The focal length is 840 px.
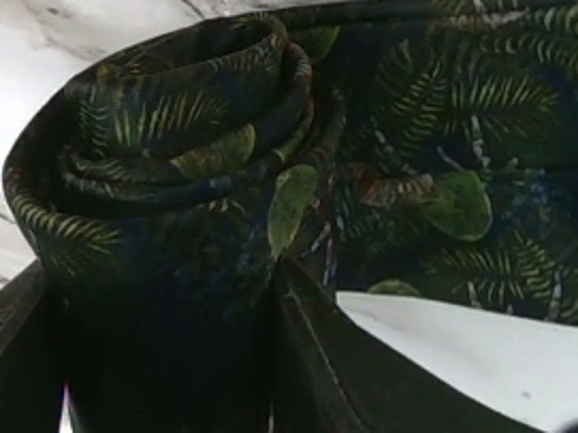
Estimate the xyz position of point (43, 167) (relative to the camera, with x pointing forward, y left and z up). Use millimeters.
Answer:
(124, 37, 7)

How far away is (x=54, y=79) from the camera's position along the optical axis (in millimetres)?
211

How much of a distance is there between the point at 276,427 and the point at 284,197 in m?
0.038

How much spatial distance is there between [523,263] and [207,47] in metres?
0.081

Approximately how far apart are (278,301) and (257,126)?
27mm

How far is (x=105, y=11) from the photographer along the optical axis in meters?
0.196

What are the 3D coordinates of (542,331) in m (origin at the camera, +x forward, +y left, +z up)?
(0.196, -0.056, -0.026)

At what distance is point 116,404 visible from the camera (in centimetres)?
12.6

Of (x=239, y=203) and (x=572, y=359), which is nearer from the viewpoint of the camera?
(x=239, y=203)

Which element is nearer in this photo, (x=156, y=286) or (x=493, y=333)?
(x=156, y=286)

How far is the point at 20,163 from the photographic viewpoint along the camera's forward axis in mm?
123

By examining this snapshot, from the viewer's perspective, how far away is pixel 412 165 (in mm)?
177

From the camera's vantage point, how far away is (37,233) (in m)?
0.115

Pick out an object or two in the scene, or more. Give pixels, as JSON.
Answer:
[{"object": "tie", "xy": [178, 152]}]

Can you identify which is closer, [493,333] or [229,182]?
[229,182]

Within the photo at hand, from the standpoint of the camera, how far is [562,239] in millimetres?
175

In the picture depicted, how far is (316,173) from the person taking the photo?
133 mm

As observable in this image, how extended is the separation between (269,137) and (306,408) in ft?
0.184
